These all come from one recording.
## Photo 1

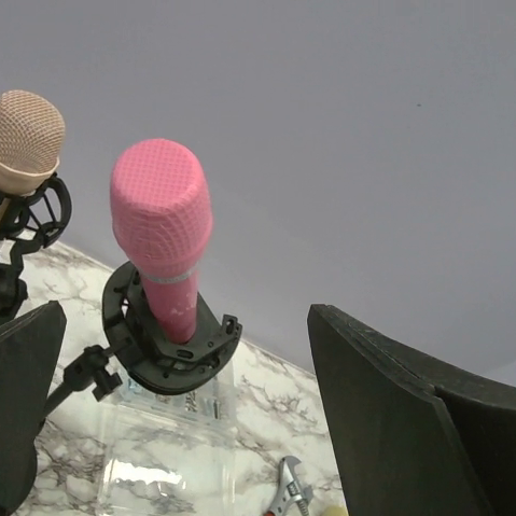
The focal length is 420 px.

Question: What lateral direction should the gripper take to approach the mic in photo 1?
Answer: Left.

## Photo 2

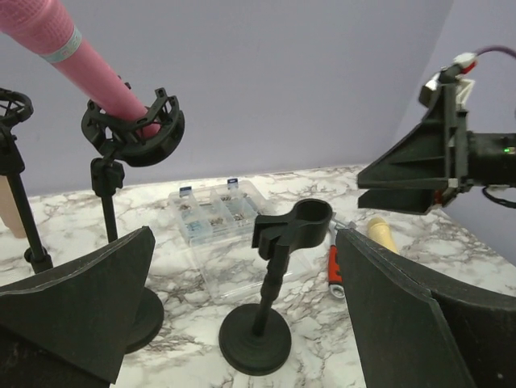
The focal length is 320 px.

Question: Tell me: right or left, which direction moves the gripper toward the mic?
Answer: Left.

